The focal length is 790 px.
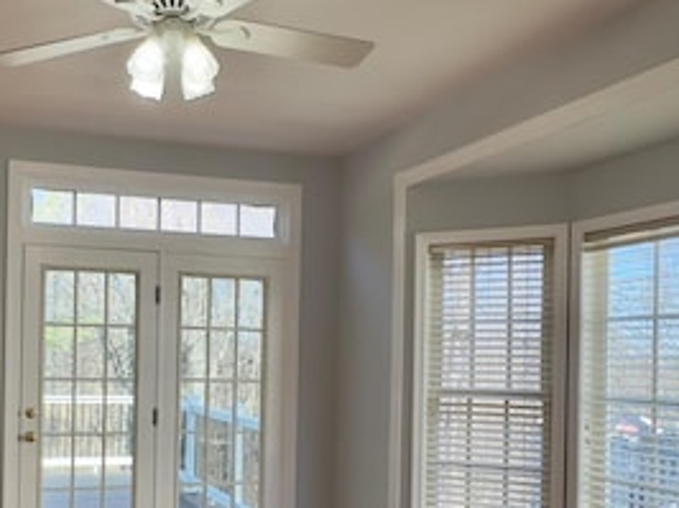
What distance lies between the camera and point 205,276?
458 cm

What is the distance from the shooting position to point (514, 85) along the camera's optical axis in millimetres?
3641

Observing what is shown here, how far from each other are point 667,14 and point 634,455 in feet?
5.90

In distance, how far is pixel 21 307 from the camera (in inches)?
160

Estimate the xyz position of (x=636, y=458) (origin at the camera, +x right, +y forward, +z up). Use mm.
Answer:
(1248, 3665, -903)

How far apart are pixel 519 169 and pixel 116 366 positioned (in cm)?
229

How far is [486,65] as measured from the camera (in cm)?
362

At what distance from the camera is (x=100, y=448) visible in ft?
13.7

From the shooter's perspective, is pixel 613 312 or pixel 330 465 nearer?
pixel 613 312

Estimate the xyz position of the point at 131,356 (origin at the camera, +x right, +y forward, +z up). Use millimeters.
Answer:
(-1178, 4321, -575)

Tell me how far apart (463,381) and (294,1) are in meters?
2.12

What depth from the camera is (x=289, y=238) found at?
4874mm

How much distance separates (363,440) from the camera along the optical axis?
4545 millimetres

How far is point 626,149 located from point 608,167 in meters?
0.17

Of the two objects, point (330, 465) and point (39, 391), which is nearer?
point (39, 391)

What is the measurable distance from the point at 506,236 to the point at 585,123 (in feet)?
2.86

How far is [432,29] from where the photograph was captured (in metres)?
3.21

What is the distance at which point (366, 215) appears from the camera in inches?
187

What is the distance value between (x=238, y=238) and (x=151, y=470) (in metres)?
1.46

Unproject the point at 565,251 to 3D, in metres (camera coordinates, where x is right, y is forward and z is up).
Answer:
(1.01, 4.02, -0.01)

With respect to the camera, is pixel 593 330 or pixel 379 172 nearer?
pixel 593 330
